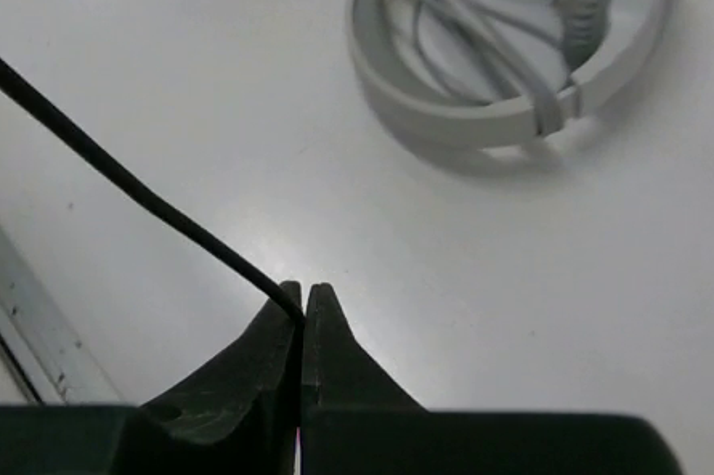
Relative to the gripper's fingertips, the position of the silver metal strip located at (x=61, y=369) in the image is lower.
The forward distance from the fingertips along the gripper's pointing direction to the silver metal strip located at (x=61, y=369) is 9.2 cm.
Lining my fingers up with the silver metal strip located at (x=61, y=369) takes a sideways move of 15.8 cm to the left.
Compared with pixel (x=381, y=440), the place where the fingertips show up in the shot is higher.
